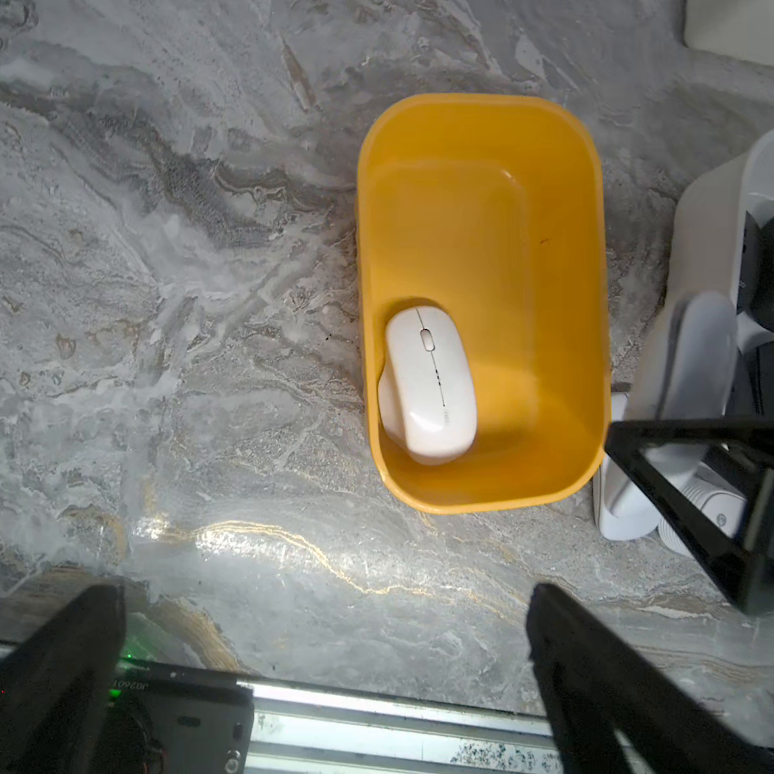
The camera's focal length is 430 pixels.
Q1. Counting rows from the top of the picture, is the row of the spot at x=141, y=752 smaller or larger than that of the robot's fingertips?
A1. larger

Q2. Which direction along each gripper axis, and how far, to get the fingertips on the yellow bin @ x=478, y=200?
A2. right: 12.0 cm, then up: 4.5 cm, then forward: 29.9 cm

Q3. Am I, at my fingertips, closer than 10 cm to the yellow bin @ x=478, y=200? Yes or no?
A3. no

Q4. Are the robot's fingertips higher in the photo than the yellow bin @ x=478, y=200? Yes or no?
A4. no

